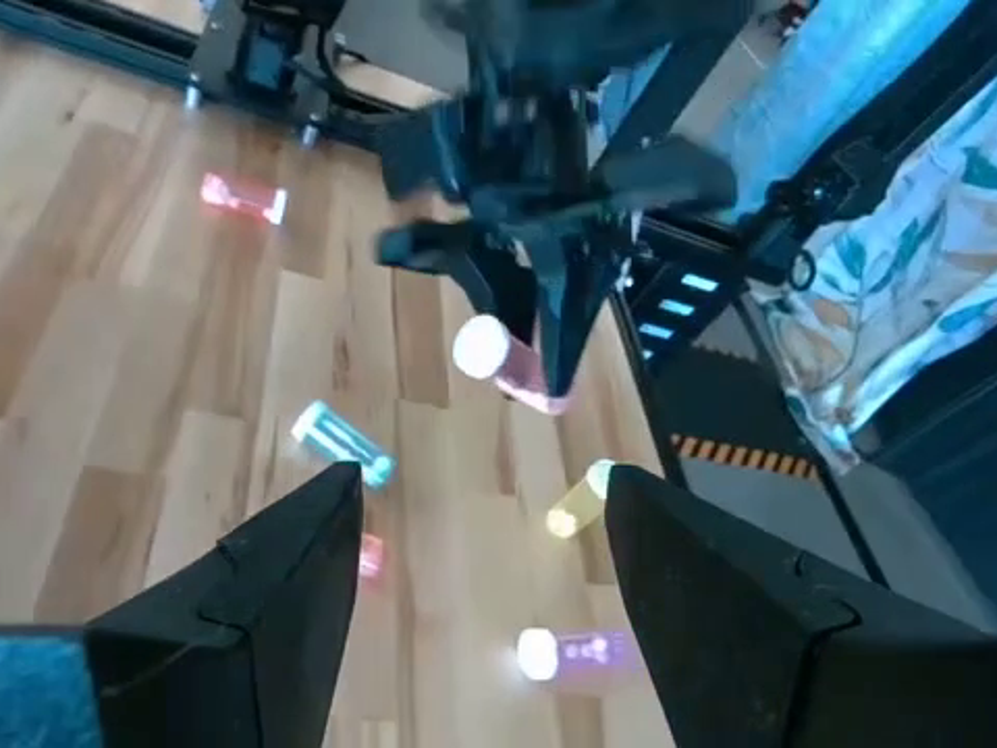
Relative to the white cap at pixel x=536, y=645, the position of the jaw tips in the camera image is higher.
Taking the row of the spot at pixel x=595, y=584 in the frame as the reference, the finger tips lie above it.
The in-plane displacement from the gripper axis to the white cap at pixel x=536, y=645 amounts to 1.8 in right and 8.6 in down.
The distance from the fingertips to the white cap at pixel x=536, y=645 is 12.2 in.
